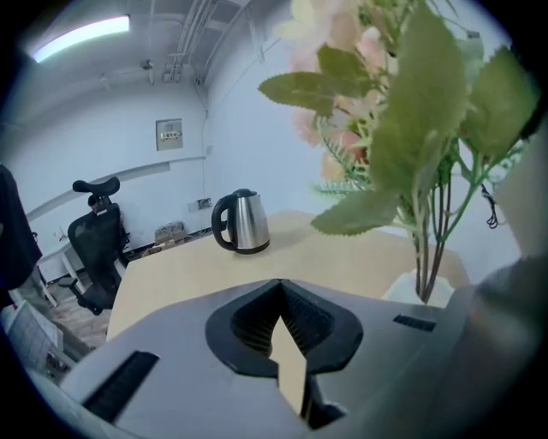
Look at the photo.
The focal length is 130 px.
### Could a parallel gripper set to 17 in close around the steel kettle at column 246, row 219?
yes

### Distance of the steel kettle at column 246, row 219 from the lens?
approx. 42.2 cm

